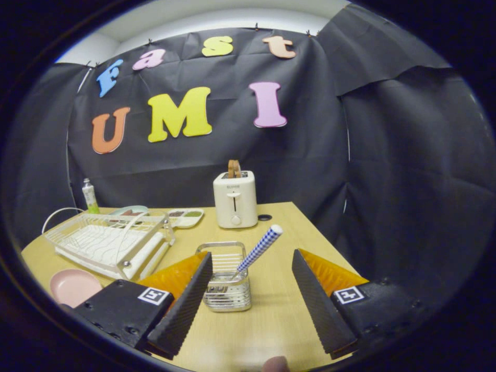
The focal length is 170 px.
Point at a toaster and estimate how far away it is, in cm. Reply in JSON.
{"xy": [234, 188], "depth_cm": 47.5}
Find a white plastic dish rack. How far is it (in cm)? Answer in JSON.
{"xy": [117, 244], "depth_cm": 33.3}
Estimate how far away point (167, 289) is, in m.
0.073
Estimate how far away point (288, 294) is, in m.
0.218
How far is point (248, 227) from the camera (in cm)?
50.6
